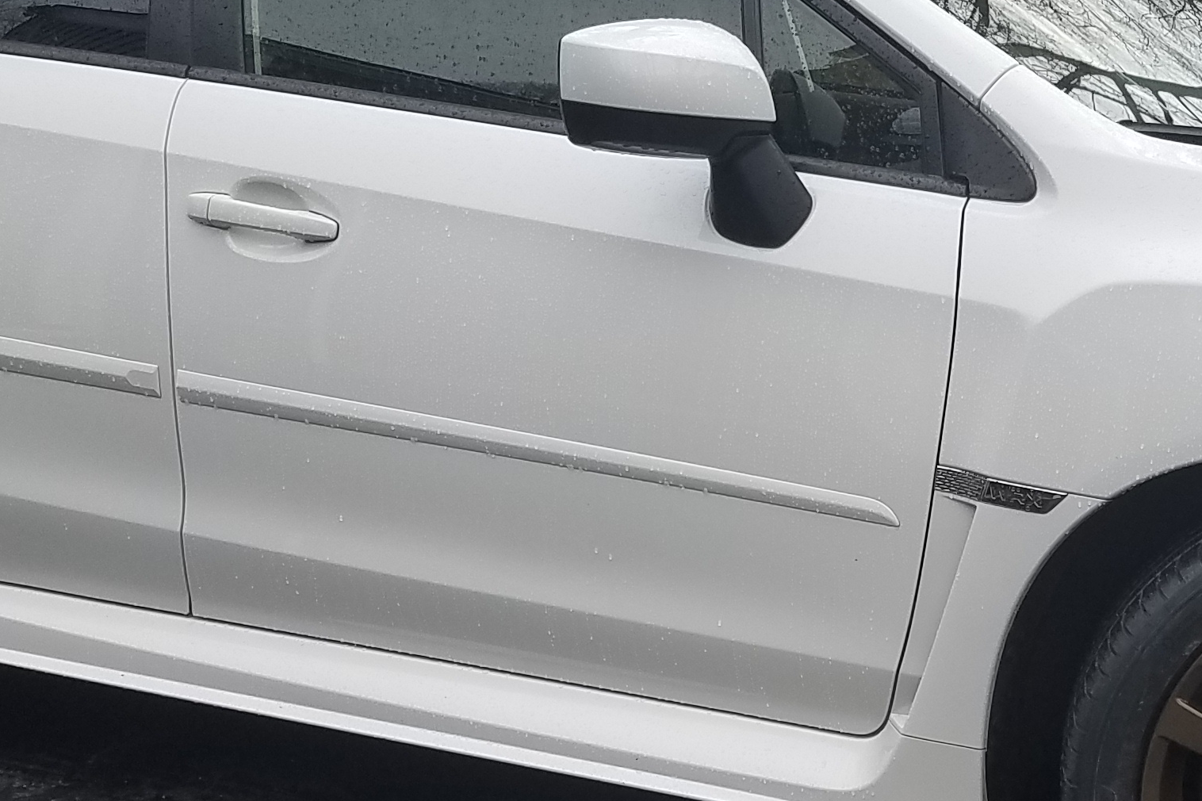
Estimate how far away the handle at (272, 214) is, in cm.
295.3
